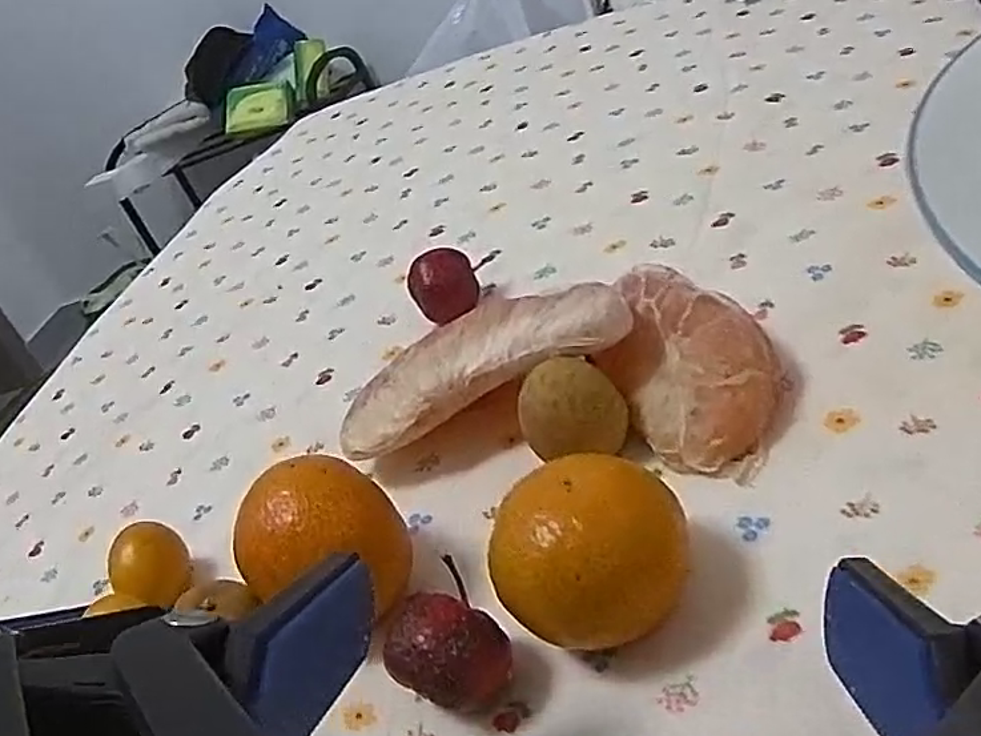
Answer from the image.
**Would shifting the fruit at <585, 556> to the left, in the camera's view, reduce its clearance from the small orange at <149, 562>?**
yes

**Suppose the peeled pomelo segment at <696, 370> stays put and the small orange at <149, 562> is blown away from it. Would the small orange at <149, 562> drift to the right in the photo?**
no

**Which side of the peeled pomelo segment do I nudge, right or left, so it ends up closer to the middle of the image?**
right

